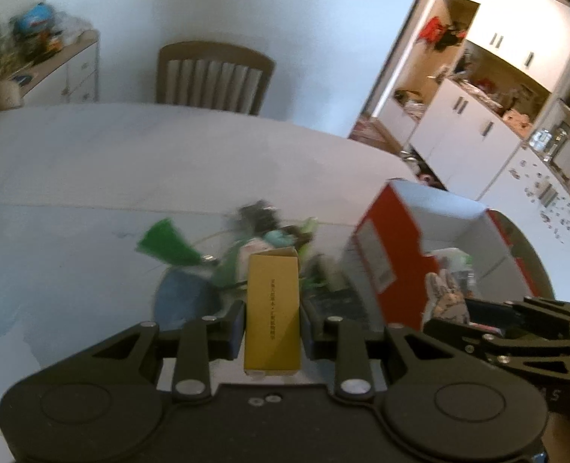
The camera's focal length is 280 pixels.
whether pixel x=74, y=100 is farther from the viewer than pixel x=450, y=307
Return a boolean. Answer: True
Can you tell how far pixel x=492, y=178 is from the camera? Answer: Its depth is about 1.655 metres.
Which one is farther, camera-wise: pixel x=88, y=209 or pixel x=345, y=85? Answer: Pixel x=345, y=85 is deeper.
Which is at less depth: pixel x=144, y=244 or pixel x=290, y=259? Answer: It's pixel x=290, y=259.
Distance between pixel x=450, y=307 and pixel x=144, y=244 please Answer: Close to 0.307 metres.
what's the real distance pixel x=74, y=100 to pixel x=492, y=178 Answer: approx 2.486 metres
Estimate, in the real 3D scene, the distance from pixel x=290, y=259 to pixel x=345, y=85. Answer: I get 1.309 metres.
